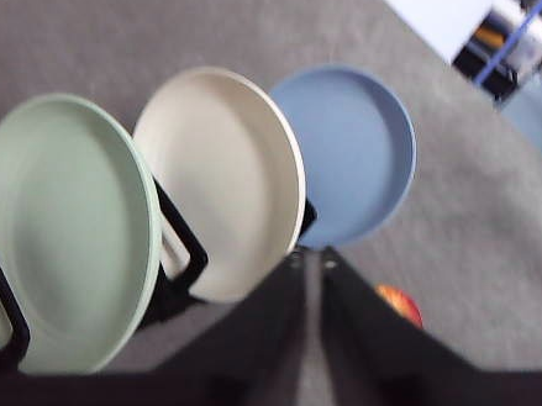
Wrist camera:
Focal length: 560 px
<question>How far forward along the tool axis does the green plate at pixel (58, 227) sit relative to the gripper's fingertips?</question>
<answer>roughly 26.7 cm</answer>
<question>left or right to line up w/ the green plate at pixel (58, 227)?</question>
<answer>left</answer>
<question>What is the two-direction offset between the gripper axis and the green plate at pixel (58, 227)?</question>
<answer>19.0 cm left / 12.8 cm down</answer>
